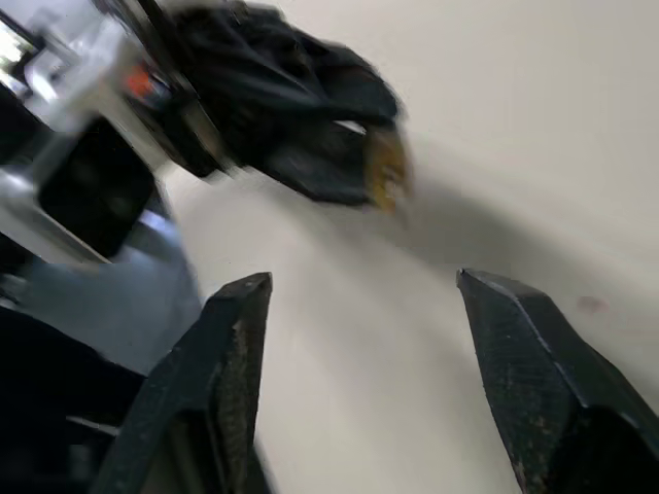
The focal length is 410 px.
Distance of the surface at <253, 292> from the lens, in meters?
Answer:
0.086
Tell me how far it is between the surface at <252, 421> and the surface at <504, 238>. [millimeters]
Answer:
139
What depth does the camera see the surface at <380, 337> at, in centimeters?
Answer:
18.3
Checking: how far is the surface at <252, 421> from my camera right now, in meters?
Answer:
0.081
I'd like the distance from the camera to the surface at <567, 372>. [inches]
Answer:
2.4
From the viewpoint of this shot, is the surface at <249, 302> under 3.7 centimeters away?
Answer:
no
